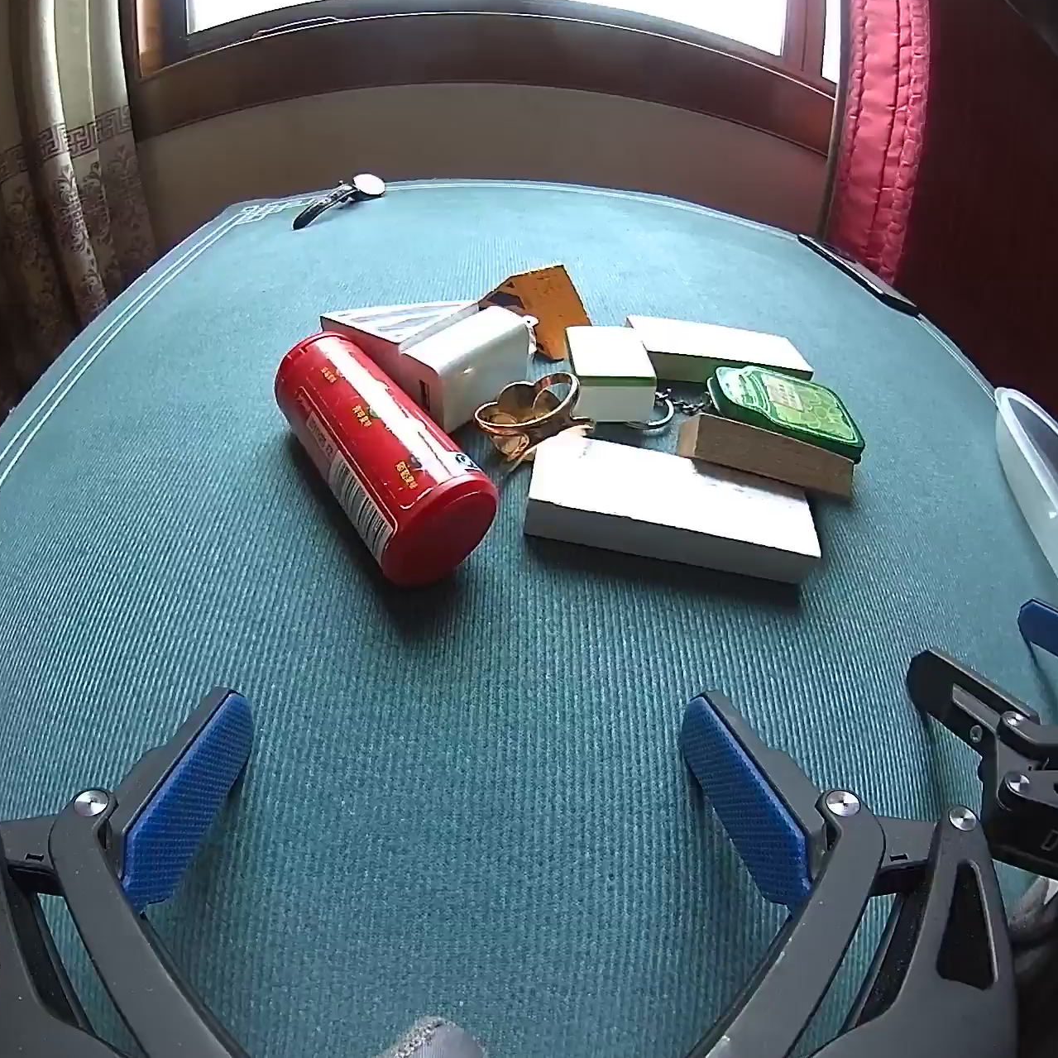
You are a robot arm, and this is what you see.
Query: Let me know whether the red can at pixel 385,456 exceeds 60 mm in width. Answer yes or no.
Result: No.
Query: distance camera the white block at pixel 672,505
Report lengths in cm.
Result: The estimated depth of the white block at pixel 672,505 from the camera is 13.0 cm.
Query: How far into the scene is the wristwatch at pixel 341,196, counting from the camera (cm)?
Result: Seen from the camera, the wristwatch at pixel 341,196 lies at a depth of 35.6 cm.
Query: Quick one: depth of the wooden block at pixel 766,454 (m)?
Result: The wooden block at pixel 766,454 is at a depth of 0.134 m.
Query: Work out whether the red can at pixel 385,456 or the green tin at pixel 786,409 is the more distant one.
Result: Between the red can at pixel 385,456 and the green tin at pixel 786,409, the greater distance from the camera belongs to the green tin.
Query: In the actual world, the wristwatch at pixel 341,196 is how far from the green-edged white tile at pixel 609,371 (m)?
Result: The distance separating the wristwatch at pixel 341,196 and the green-edged white tile at pixel 609,371 is roughly 0.349 m.
